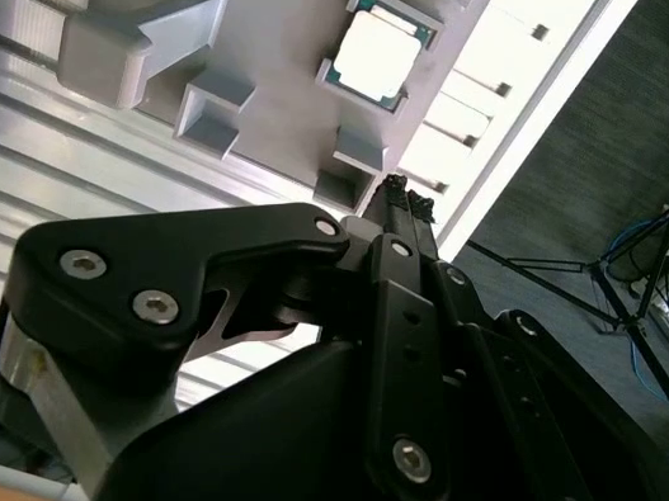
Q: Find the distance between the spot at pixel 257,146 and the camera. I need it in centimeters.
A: around 35.2 cm
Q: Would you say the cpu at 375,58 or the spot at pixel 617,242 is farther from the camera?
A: the spot at pixel 617,242
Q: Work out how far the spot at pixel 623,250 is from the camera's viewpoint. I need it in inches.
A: around 46.5 in
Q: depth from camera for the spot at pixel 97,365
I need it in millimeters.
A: around 72 mm
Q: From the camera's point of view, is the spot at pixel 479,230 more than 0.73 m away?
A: yes
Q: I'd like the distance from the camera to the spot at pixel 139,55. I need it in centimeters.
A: around 19.0 cm
